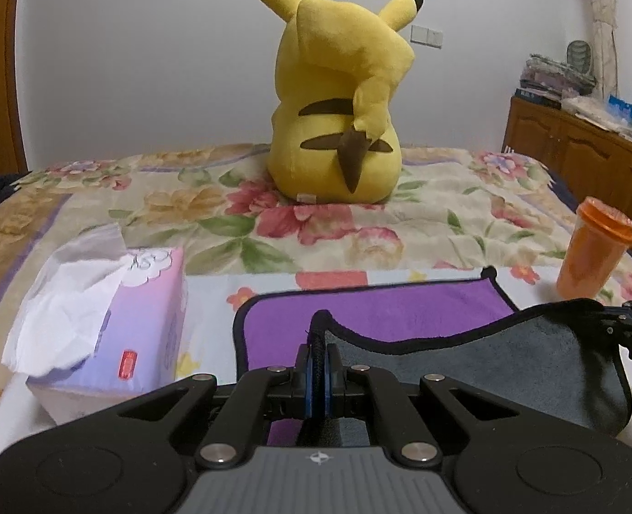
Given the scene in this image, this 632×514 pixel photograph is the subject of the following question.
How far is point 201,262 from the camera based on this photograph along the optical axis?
39.3 cm

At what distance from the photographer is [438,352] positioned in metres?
0.207

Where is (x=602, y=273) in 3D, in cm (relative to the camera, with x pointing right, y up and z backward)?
(32.2, -1.3, -28.1)

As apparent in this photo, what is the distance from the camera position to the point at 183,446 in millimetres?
64

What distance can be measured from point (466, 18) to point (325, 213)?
1.522m

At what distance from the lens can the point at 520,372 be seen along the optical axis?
7.56 inches

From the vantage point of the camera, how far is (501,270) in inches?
15.61

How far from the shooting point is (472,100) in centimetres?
150.7

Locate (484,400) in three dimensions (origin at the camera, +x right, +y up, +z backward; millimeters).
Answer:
(44, -37, -76)

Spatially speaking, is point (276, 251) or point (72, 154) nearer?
point (276, 251)

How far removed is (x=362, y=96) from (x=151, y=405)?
18.70 inches

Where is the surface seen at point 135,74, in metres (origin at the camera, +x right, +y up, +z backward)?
(-0.771, 0.786, -1.152)

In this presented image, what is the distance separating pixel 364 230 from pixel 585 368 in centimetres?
34.9

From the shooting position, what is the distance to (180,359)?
0.799ft

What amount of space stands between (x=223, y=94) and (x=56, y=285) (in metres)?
1.334

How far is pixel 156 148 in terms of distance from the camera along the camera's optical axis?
1.358m

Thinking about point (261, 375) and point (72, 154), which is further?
point (72, 154)

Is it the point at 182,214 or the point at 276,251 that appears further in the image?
the point at 182,214

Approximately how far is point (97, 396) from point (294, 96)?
51.5cm

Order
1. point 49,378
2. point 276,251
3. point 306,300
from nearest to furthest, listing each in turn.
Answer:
point 49,378, point 306,300, point 276,251

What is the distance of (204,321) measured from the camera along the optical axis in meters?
0.283

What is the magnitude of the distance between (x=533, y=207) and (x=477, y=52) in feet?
3.923

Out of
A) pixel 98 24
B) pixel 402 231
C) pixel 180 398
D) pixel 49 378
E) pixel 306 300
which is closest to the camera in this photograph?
pixel 180 398
